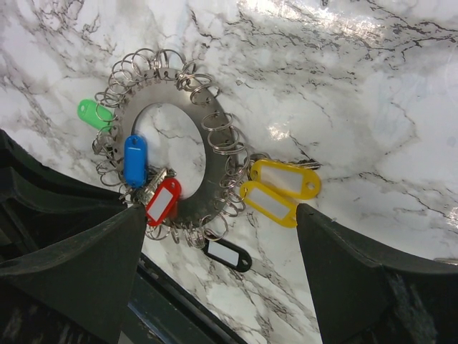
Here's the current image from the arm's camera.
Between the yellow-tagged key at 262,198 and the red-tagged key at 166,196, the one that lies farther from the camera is the red-tagged key.
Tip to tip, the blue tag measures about 50 millimeters.
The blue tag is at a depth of 258 millimeters.
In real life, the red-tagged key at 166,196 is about 49 millimeters long.
